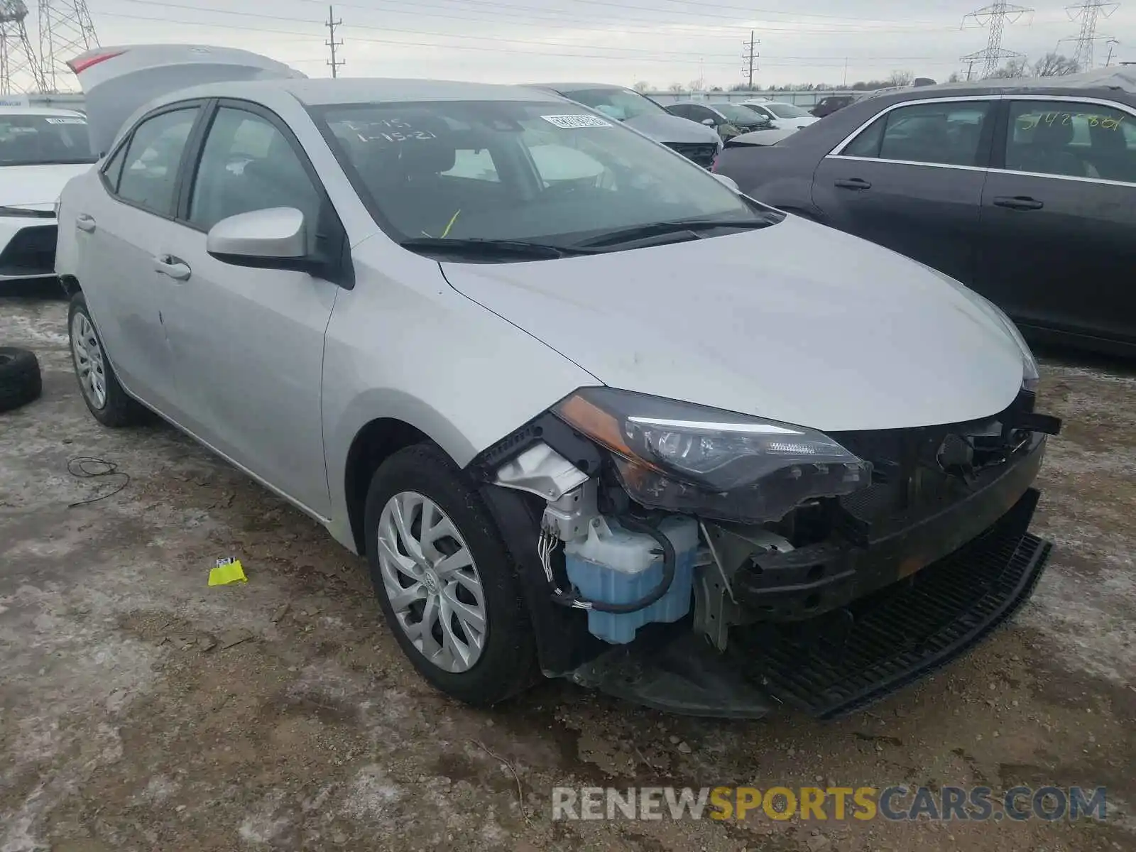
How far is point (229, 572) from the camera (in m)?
3.264
